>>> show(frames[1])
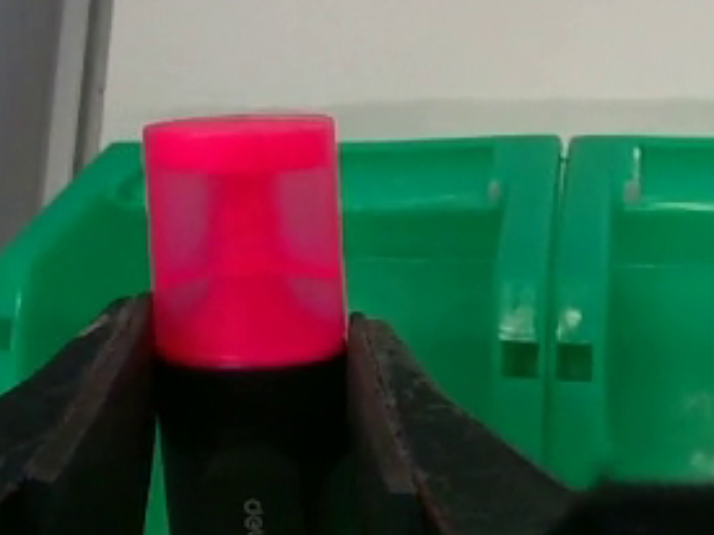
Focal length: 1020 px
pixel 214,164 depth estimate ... 131 mm
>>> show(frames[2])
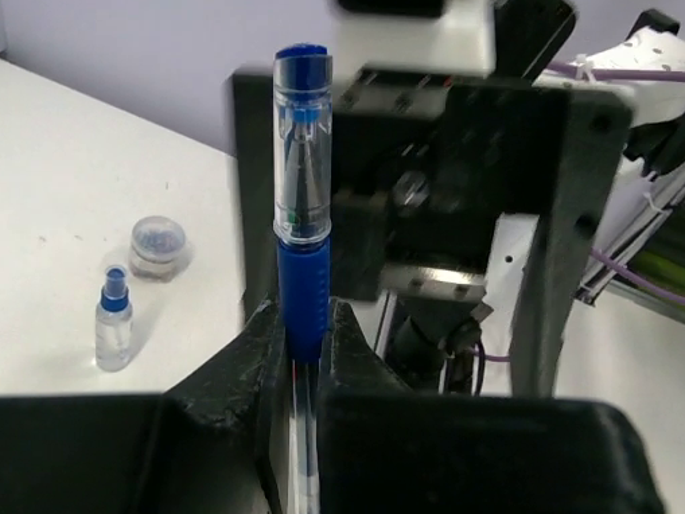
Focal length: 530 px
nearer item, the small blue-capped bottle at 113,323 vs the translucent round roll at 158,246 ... The small blue-capped bottle
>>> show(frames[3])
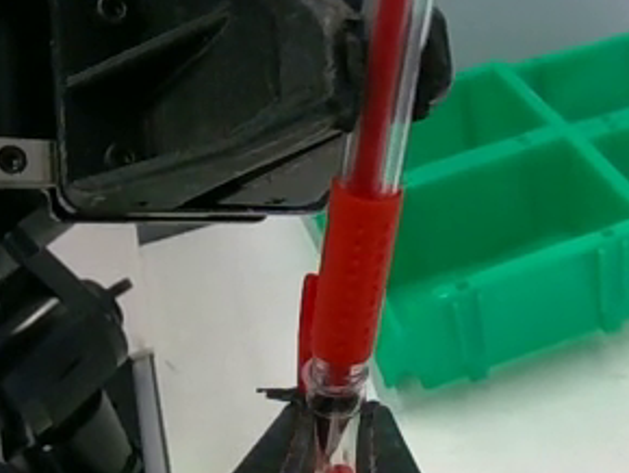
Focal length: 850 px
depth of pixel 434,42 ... 118 mm
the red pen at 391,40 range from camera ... 113 mm
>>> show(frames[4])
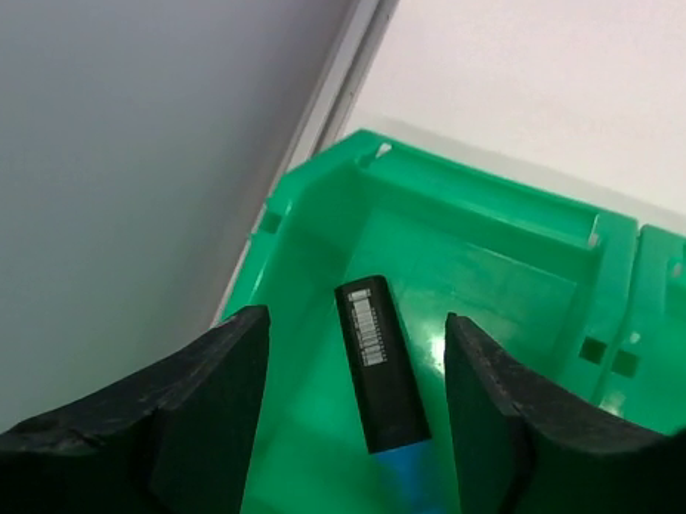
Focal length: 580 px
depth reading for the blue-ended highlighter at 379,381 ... 239 mm
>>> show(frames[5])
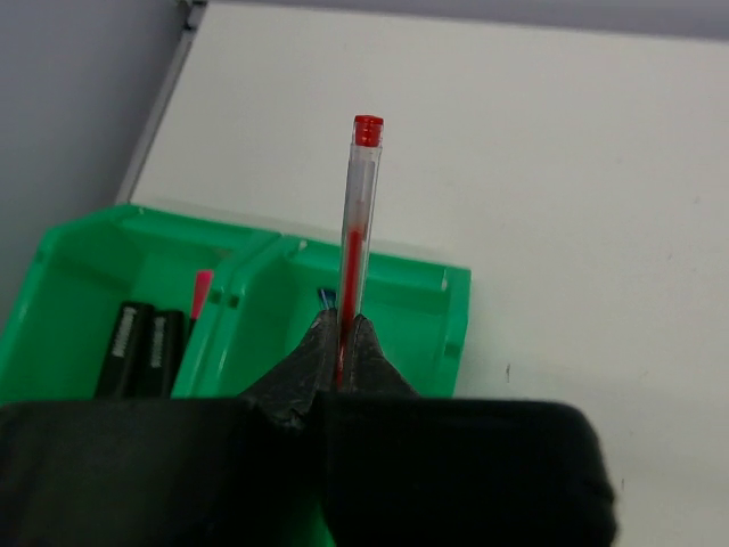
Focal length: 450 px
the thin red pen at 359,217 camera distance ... 131 mm
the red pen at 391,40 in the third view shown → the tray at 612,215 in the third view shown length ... 436 mm
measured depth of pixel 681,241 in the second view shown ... 2911 mm
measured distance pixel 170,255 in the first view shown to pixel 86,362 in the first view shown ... 23 mm
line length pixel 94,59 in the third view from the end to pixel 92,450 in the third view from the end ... 328 mm
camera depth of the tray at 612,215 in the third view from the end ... 513 mm
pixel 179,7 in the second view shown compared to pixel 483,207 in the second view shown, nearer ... Pixel 483,207 in the second view shown
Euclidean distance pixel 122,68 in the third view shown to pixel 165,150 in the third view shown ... 17 mm
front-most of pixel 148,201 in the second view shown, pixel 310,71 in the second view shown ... Pixel 310,71 in the second view shown
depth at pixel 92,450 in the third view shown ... 456 mm
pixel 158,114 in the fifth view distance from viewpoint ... 383 mm
